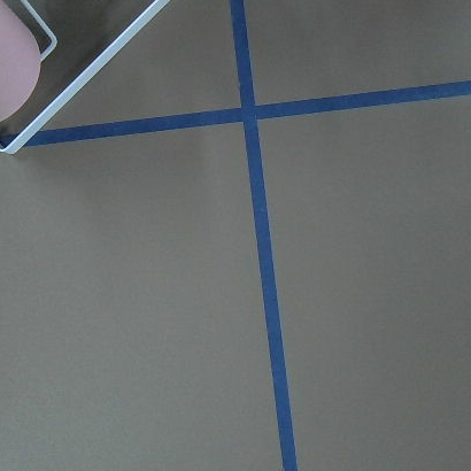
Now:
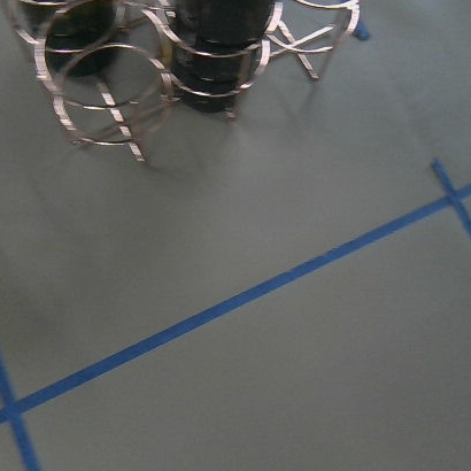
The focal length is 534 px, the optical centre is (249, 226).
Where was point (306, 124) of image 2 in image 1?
out of view
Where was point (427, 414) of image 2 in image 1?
out of view
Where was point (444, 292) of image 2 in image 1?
out of view
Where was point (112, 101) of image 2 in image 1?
out of view
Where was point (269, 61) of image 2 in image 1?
out of view
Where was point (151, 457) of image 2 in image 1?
[368, 207]
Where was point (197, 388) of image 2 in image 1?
[436, 158]
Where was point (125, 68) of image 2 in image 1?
out of view
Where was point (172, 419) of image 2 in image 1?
[401, 179]
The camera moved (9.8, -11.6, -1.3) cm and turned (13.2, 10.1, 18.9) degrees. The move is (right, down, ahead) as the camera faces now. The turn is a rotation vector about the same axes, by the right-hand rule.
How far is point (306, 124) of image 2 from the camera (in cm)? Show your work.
Match in image 1: out of view, so can't triangulate
Estimated depth ~ 48.5 cm
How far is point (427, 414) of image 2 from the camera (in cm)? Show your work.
Match in image 1: out of view, so can't triangulate
Estimated depth ~ 43.5 cm
